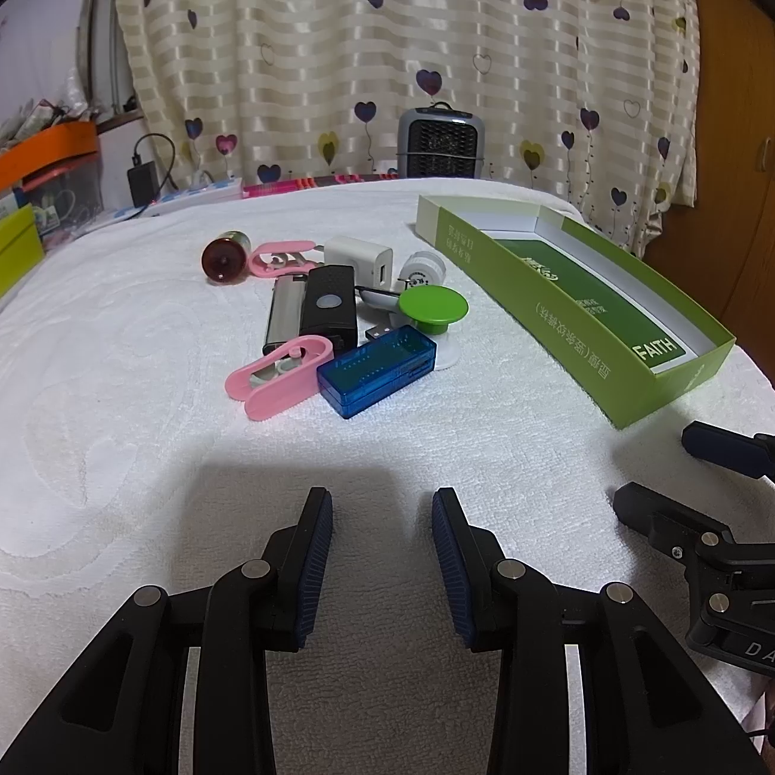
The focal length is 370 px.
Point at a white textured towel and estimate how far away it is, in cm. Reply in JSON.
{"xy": [83, 430], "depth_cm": 13.9}
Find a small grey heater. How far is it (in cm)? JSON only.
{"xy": [440, 143], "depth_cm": 39.4}
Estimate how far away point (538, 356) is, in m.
0.186
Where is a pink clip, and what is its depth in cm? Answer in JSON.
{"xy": [279, 385], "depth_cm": 14.5}
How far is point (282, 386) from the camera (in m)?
0.146
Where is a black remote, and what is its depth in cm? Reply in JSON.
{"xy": [328, 306], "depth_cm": 17.6}
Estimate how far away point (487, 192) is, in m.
0.403
